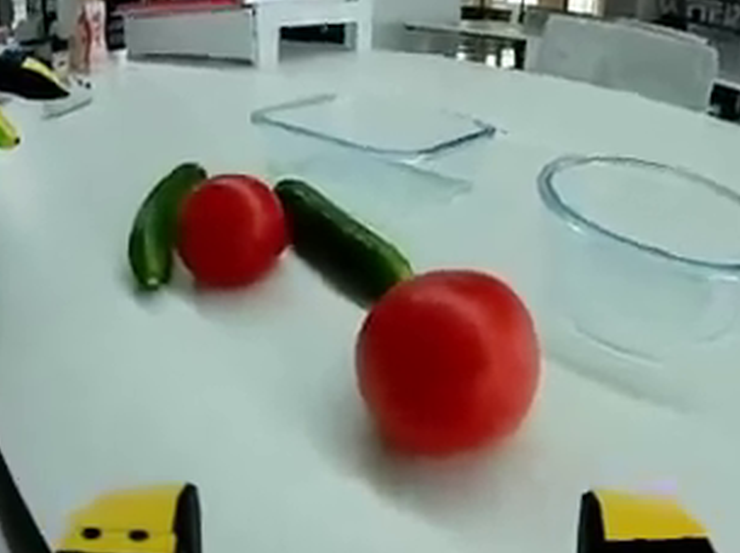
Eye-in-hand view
> Moving the smaller-looking tomato @ <231, 229> only sideways to close the gap with the big tomato @ <447, 362>, does it go left or right?
Right
> If the box drawn around the smaller-looking tomato @ <231, 229> is expanded until it covers the cucumber too, which vertical edge of the box stays where it was, the left or right one?
Left
> A helper must lay a rope straight from the camera to one object. Which requires the shortest rope, the smaller-looking tomato @ <231, 229> or the big tomato @ <447, 362>?
The big tomato
> Assuming the big tomato @ <447, 362> and the cucumber were identical in real size, which would cover more pixels, the cucumber or the big tomato @ <447, 362>?
The big tomato
